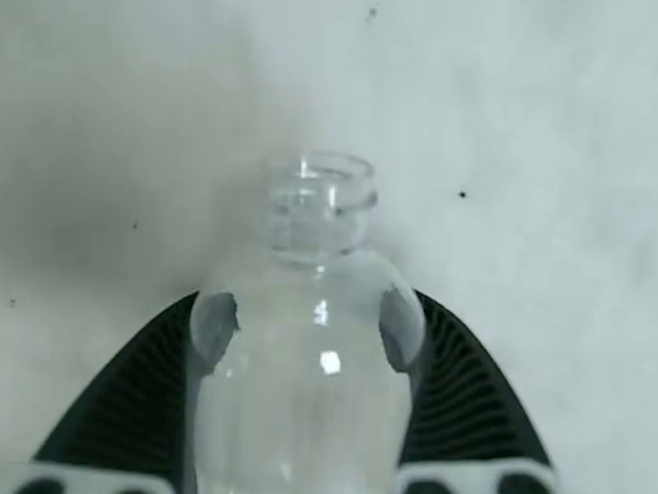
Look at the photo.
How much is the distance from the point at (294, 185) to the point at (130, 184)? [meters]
The 3D distance between the point at (294, 185) and the point at (130, 184) comes to 0.035 m.

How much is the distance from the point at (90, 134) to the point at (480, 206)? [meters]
The 3D distance between the point at (90, 134) and the point at (480, 206) comes to 0.082 m.

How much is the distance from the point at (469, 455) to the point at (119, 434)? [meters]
The 3D distance between the point at (469, 455) and the point at (119, 434) comes to 0.054 m.

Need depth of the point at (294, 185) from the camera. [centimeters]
The camera sees the point at (294, 185) at a depth of 11.5 cm.

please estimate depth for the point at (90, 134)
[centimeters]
The point at (90, 134) sits 11.4 cm from the camera.

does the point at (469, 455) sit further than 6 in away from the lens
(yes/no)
No.

